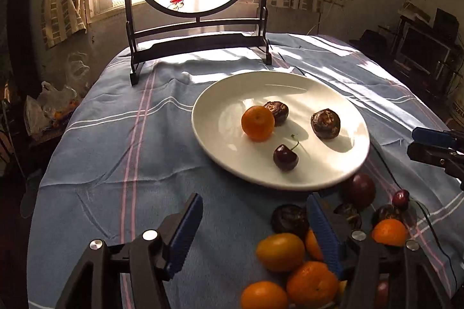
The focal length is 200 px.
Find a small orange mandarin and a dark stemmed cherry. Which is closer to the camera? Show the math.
Small orange mandarin: pixel (258, 123), depth ~ 24.7 cm
Dark stemmed cherry: pixel (285, 157), depth ~ 22.1 cm
Comparison: 22.1 < 24.7
Closer: dark stemmed cherry
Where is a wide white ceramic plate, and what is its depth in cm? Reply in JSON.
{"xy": [221, 142], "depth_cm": 24.9}
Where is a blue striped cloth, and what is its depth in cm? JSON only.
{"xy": [106, 161], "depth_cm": 22.0}
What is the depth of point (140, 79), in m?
0.394
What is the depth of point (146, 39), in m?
0.770
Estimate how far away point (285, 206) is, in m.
0.188
